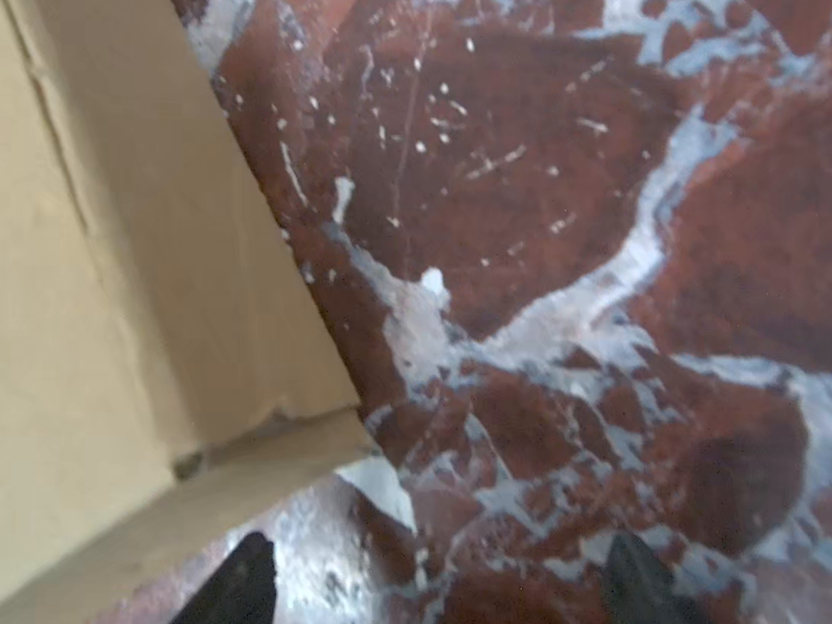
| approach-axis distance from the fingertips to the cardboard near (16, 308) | 0.8 cm |
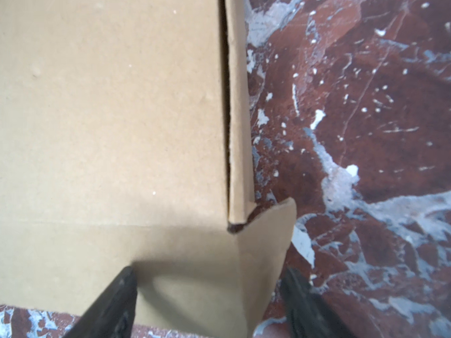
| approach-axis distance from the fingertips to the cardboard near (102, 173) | 2.1 cm |
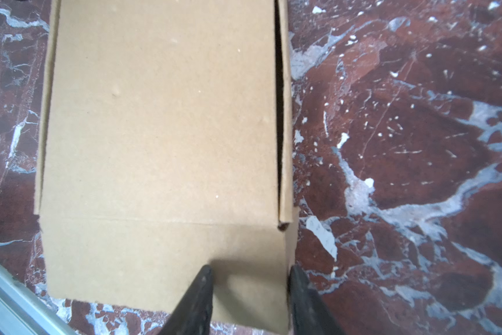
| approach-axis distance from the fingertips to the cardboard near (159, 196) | 1.9 cm |
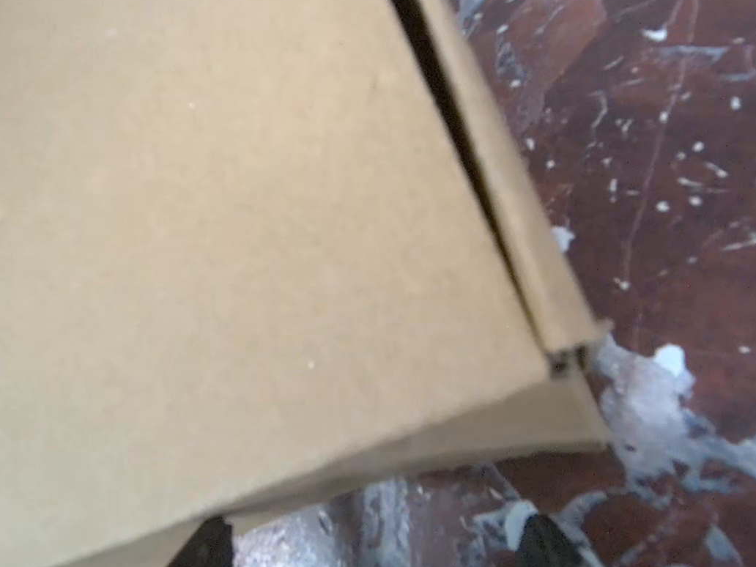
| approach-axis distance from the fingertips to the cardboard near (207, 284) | 1.3 cm |
